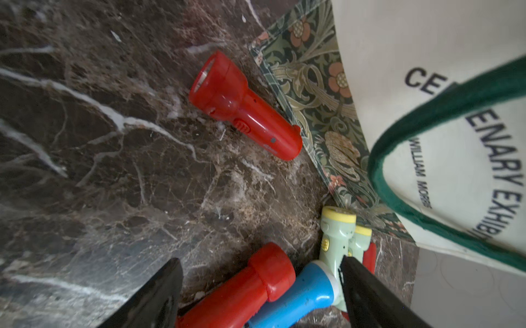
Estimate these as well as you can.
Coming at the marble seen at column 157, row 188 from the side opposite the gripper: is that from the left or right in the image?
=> left
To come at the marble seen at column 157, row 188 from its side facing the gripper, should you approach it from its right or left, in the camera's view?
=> right
